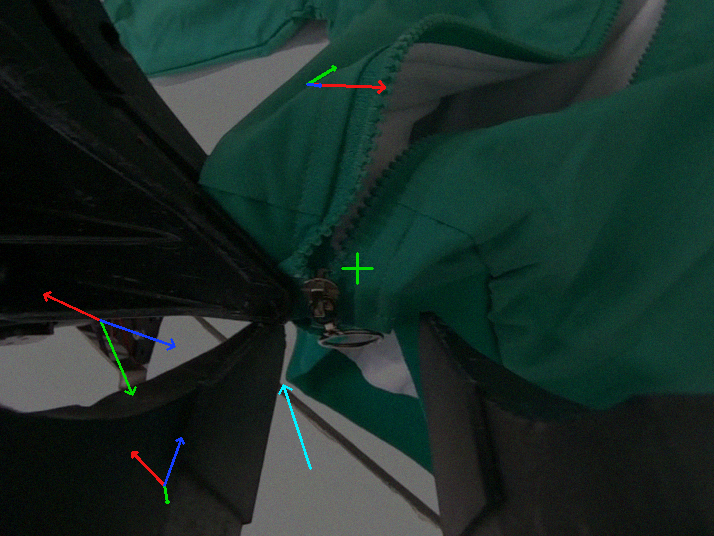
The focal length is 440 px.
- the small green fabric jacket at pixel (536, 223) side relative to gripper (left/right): right
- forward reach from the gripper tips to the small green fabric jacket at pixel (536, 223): 0.8 inches
